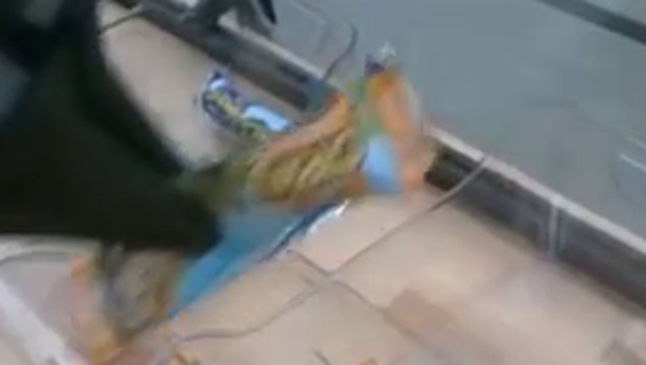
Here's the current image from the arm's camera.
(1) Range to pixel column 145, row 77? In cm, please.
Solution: Approx. 66 centimeters
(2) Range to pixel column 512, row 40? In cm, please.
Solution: Approx. 224 centimeters
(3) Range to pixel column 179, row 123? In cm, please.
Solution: Approx. 61 centimeters
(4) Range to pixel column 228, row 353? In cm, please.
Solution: Approx. 45 centimeters
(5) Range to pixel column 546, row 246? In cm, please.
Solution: Approx. 47 centimeters
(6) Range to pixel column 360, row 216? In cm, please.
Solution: Approx. 52 centimeters
